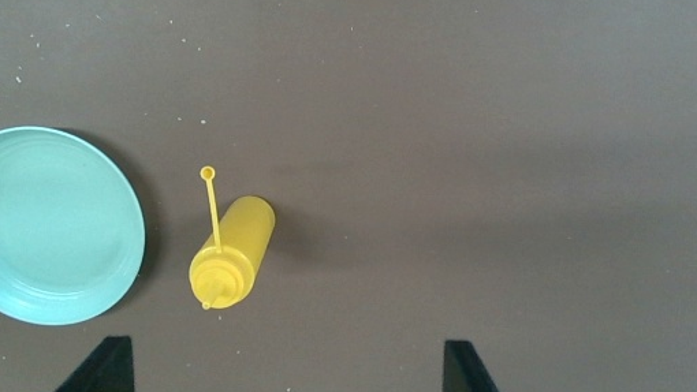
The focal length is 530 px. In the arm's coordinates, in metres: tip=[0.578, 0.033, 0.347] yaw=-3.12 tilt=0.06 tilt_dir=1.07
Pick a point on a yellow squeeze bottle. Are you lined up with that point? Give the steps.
Yellow squeeze bottle: pixel (223, 269)
Where the gripper would land: (324, 161)
Error right in the image ≈ -0.067 m
Error up in the image ≈ -0.051 m
Image right, in the arm's axes = (cos(yaw), sin(yaw)) = (cos(-3.12), sin(-3.12)) = (-1.000, -0.022)
Image up, in the arm's axes = (-sin(yaw), cos(yaw)) = (0.022, -1.000)
Move = error right × image right + error up × image up = -0.067 × (-1.000, -0.022) + (-0.051) × (0.022, -1.000) = (0.066, 0.052) m
Target = tip + move = (0.578, 0.033) + (0.066, 0.052) = (0.644, 0.085) m
Distance to move = √(0.066² + 0.052²) = 0.084 m
Lined up (within 0.02 m)? 0.084 ≥ 0.02, so no
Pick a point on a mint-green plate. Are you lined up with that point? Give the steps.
Mint-green plate: pixel (38, 217)
Where the gripper would land: (324, 161)
Error right in the image ≈ -0.283 m
Error up in the image ≈ -0.054 m
Image right, in the arm's axes = (cos(yaw), sin(yaw)) = (cos(-3.12), sin(-3.12)) = (-1.000, -0.022)
Image up, in the arm's axes = (-sin(yaw), cos(yaw)) = (0.022, -1.000)
Move = error right × image right + error up × image up = -0.283 × (-1.000, -0.022) + (-0.054) × (0.022, -1.000) = (0.282, 0.060) m
Target = tip + move = (0.578, 0.033) + (0.282, 0.060) = (0.860, 0.093) m
Distance to move = √(0.282² + 0.060²) = 0.288 m
Lined up (within 0.02 m)? 0.288 ≥ 0.02, so no
